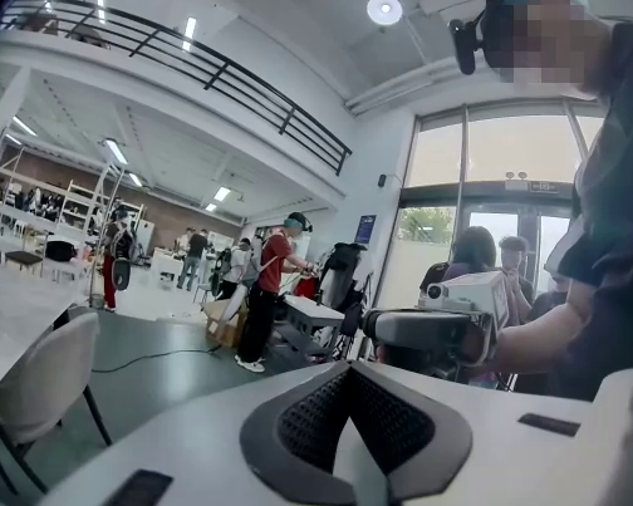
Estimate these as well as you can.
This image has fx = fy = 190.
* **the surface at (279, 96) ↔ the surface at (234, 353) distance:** 3.8 m.
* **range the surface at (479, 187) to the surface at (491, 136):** 1.1 m.
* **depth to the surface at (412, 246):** 2.4 m.
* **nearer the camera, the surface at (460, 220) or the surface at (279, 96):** The surface at (460, 220).
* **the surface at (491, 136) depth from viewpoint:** 1.9 m.
